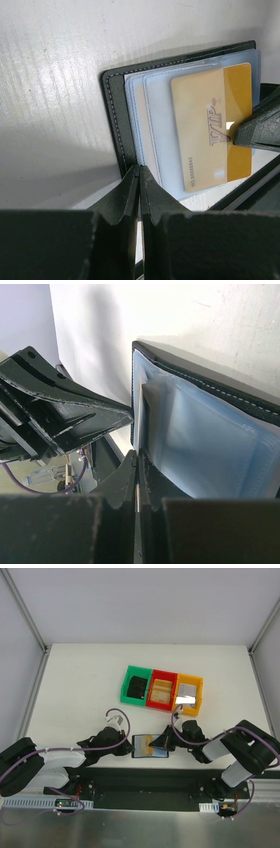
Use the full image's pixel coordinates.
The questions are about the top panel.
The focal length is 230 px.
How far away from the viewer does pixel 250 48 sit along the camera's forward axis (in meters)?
0.19

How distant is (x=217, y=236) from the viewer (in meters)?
0.03

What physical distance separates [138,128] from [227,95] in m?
0.07

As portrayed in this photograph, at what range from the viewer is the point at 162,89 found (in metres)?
0.14

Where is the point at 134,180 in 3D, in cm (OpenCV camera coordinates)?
(-0.2, 2.0, 11.3)

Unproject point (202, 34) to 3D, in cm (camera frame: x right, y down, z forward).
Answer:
(4.6, -7.8, 16.9)

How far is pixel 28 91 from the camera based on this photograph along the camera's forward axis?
106 mm

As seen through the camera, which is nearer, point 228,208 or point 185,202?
point 185,202

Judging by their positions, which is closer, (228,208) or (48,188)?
(48,188)

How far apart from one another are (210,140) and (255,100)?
0.182 ft

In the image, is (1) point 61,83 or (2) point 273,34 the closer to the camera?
(1) point 61,83

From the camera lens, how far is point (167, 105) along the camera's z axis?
144 millimetres

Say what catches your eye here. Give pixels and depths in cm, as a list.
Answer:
- gold credit card (209, 122): 15.6 cm

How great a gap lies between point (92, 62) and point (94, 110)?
0.03m

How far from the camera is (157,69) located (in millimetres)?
141

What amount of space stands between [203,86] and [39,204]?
0.12 metres

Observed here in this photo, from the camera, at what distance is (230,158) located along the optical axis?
16.8 centimetres

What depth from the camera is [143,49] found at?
0.14 m
